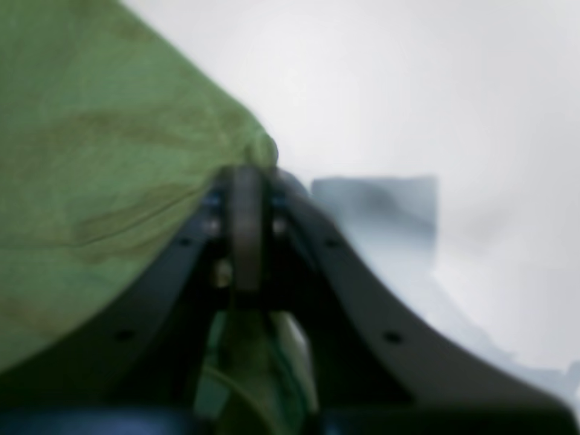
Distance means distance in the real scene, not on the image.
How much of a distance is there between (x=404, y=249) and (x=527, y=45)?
6.9cm

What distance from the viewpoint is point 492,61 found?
0.103m

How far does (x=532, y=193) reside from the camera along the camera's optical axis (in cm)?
10.9

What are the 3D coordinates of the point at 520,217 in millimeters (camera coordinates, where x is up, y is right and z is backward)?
(0, 72, -111)

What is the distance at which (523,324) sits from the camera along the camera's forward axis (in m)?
0.118

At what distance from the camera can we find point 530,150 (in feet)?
0.349

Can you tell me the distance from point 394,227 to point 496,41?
62mm

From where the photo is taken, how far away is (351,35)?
10.5cm

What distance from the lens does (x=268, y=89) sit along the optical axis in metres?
0.111

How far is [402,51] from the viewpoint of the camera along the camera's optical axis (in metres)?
0.105

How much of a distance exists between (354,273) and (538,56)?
0.282 feet

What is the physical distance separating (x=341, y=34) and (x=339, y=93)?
1.8 cm

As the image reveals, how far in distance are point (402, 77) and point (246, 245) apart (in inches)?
2.79

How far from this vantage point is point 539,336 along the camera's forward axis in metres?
0.118

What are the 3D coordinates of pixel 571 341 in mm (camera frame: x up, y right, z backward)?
(-41, 92, -117)

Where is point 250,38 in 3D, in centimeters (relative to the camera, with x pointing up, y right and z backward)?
(5.9, -1.3, -10.9)

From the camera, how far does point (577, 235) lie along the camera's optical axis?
110 mm
